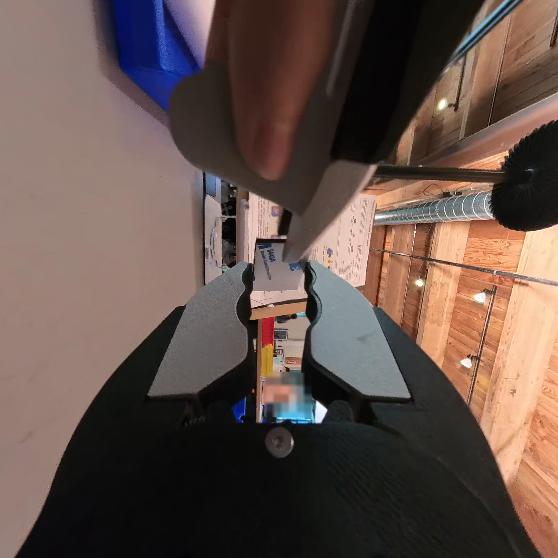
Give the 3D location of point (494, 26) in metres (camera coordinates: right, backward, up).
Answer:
(2.285, -2.479, 2.678)

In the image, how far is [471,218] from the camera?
225.2 cm

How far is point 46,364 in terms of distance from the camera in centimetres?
17.5

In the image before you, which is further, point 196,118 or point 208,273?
point 208,273

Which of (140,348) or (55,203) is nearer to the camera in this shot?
(140,348)

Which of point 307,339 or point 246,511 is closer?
point 246,511

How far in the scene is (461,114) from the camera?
133.60 inches

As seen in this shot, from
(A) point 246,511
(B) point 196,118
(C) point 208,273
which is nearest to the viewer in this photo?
(A) point 246,511

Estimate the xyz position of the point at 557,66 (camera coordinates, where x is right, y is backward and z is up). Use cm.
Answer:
(265.9, -223.4, 202.9)

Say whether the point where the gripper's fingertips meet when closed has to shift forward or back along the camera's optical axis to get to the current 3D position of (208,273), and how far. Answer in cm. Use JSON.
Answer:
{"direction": "forward", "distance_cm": 43.6}

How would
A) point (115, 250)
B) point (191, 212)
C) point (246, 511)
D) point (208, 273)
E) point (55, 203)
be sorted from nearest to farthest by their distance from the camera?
point (246, 511)
point (55, 203)
point (115, 250)
point (191, 212)
point (208, 273)

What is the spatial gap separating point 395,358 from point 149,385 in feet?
0.239

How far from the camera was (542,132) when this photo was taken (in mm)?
899

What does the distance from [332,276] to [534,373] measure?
3297 millimetres

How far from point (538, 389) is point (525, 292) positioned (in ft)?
3.273

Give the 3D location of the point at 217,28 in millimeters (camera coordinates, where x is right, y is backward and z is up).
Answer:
(-18, -68, 72)

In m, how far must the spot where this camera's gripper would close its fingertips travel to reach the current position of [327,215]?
0.069

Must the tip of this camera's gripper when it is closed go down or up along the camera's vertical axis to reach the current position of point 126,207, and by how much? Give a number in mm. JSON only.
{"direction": "up", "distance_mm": 72}

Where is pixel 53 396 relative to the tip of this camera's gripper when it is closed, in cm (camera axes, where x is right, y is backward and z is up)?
(-17.5, -3.7, -9.9)

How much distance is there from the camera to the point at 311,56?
0.172ft

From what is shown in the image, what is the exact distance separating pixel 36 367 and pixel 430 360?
0.798 feet

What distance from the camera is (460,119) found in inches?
135.02

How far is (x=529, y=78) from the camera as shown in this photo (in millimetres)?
2495

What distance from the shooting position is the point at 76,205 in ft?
0.644

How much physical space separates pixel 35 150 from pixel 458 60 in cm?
513.9

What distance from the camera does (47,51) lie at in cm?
16.8

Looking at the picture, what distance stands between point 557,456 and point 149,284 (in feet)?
11.747
